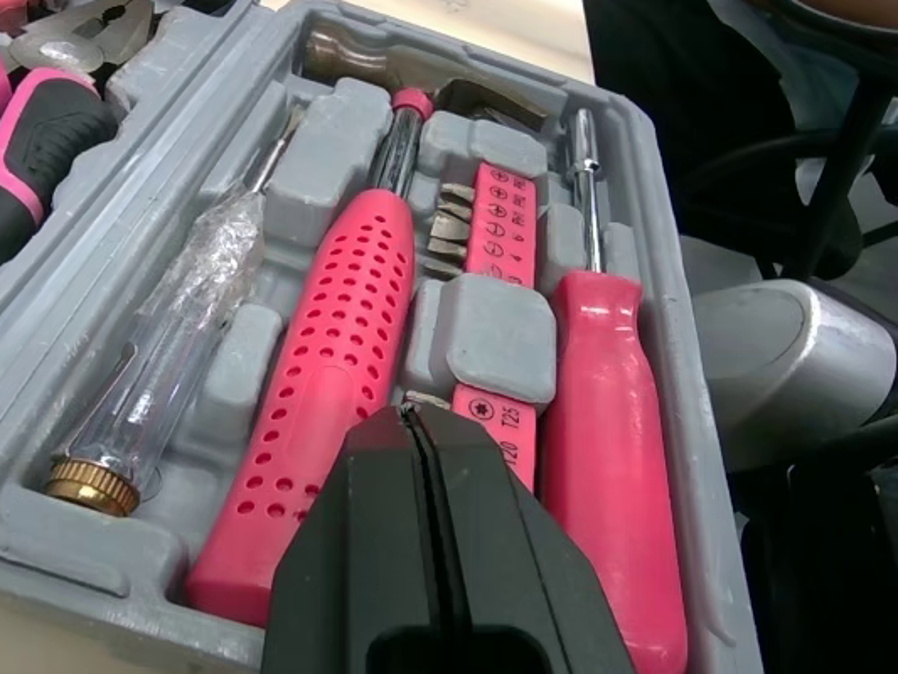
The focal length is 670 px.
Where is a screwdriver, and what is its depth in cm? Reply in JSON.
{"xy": [604, 459], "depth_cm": 11.0}
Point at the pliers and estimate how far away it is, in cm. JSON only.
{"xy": [27, 93], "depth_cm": 13.8}
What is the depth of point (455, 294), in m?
0.131
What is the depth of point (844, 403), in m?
0.251
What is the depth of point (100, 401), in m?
0.104
